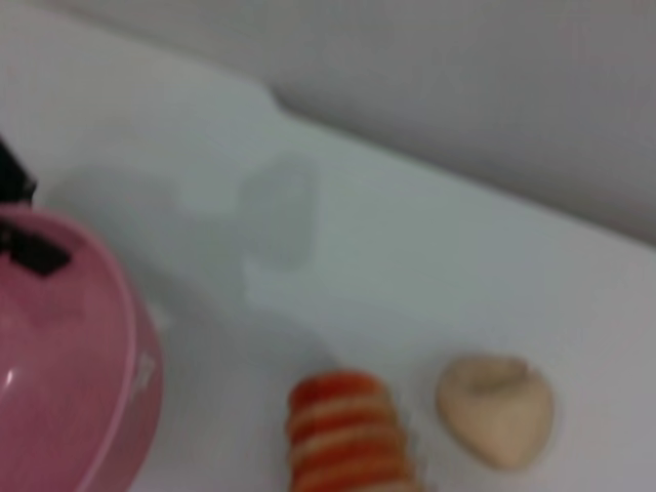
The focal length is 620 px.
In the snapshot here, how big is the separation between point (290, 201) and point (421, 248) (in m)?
0.11

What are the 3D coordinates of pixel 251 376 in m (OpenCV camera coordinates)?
(-0.050, 0.078, 0.375)

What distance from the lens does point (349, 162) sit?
48.0cm

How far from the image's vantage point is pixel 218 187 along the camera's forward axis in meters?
0.48

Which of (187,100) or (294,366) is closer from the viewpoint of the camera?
(294,366)

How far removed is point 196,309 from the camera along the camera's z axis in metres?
0.41

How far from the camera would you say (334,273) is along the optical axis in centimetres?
41.5

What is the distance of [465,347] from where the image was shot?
36.8 centimetres

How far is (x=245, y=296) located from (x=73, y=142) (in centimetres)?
24.3

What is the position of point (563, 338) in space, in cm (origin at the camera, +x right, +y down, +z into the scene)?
(13.3, 5.3, 36.4)

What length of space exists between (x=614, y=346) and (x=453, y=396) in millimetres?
104

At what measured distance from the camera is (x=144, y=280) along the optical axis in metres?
0.43

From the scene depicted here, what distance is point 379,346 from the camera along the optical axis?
37.6cm

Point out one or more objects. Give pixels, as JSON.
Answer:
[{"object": "bowl", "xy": [60, 390]}, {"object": "bread", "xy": [342, 435]}]

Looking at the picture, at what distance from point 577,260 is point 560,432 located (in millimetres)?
115

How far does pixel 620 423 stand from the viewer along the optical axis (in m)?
0.33

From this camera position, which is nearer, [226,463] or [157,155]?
[226,463]
